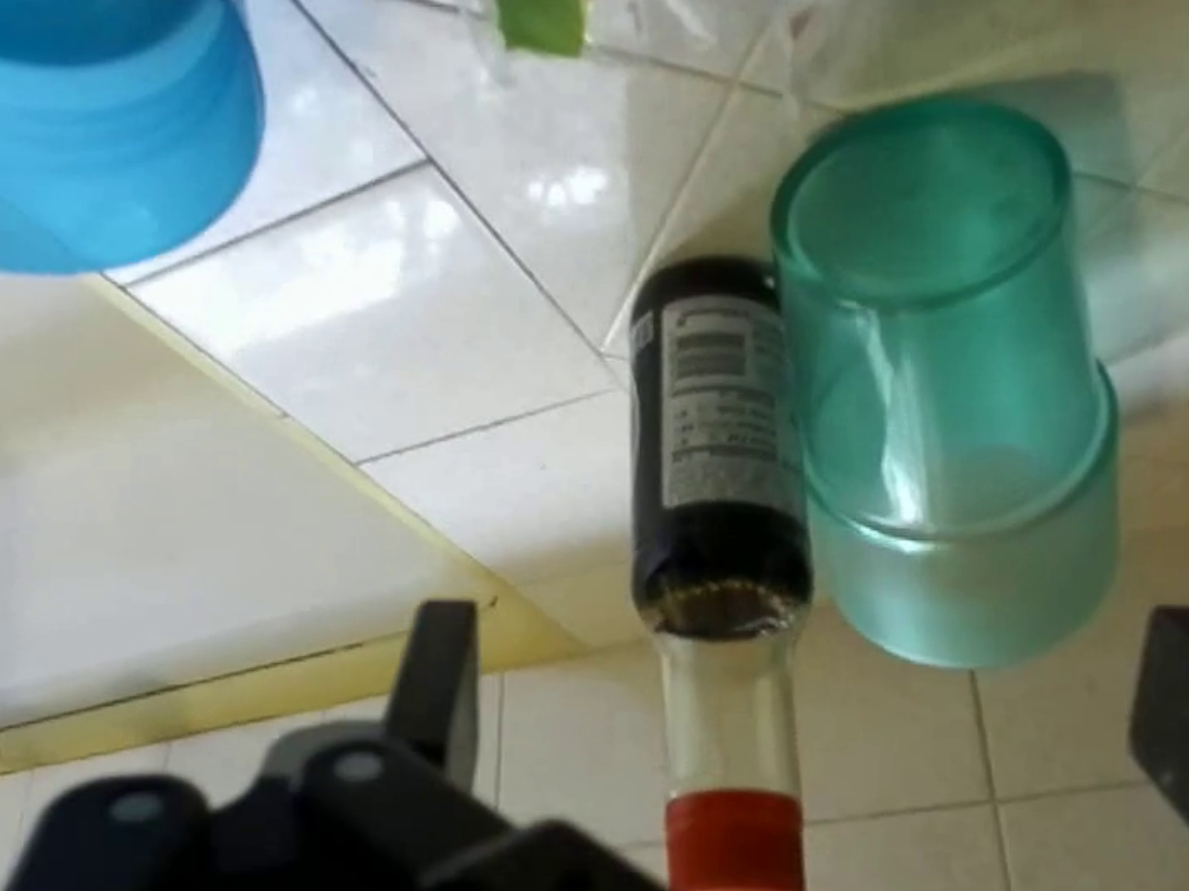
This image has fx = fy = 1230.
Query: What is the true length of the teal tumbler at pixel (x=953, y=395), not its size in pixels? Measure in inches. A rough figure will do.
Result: The object referred to as the teal tumbler at pixel (x=953, y=395) is roughly 6 inches long.
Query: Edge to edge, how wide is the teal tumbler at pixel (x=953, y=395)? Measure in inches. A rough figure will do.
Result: The real-world width of the teal tumbler at pixel (x=953, y=395) is close to 3 inches.
